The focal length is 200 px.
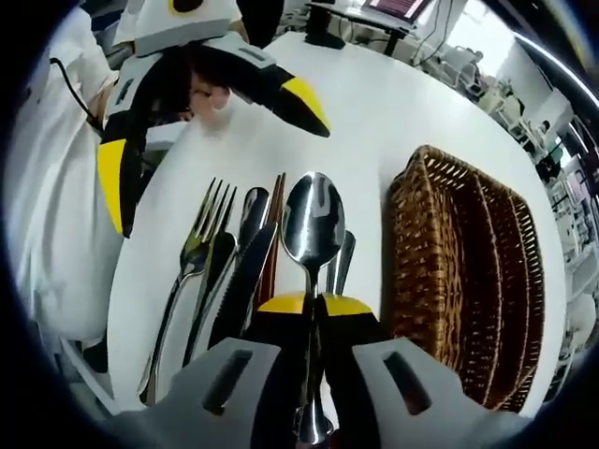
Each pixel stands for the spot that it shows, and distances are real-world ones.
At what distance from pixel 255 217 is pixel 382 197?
0.11m

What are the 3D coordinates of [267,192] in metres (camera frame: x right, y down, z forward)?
(-0.034, -0.015, 0.151)

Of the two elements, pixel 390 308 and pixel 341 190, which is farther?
pixel 341 190

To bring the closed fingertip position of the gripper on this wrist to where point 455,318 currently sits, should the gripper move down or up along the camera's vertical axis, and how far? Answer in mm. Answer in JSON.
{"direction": "down", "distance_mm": 42}

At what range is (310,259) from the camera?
5.02 inches

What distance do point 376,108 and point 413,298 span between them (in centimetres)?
24.4

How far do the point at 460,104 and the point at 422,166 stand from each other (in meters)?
0.53

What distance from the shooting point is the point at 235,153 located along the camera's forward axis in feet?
0.53

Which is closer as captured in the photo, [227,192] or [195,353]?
[195,353]

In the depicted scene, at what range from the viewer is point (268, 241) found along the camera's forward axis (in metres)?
0.13

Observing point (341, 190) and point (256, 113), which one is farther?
point (256, 113)

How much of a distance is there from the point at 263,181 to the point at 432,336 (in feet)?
0.53

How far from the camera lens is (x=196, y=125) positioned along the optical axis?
17.0cm

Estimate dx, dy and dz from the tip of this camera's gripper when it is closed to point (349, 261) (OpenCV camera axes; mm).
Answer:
(17, -19, 13)

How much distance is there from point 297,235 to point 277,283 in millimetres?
35

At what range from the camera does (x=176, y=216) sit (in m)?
0.13

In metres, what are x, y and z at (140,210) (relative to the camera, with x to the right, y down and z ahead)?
(-0.142, 0.000, 0.121)

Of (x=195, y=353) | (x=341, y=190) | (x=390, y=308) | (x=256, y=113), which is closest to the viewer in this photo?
(x=195, y=353)

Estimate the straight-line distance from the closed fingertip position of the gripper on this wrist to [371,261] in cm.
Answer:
4.2

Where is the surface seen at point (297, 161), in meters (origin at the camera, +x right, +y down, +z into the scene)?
(-0.012, -0.044, 0.171)

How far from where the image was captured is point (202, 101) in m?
0.14

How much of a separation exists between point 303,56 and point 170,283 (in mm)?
402

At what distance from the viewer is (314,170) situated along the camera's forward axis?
0.557 ft

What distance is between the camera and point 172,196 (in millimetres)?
133

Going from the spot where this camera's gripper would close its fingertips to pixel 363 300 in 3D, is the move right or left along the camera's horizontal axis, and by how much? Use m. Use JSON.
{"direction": "right", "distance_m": 0.027}

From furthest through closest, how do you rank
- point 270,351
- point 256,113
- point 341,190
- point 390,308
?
point 256,113 > point 341,190 > point 390,308 > point 270,351

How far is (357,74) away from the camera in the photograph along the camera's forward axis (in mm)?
292
